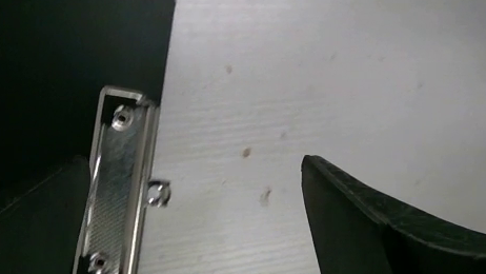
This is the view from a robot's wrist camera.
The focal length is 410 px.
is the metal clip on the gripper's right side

No.

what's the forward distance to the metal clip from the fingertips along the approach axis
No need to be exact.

About 2 centimetres.

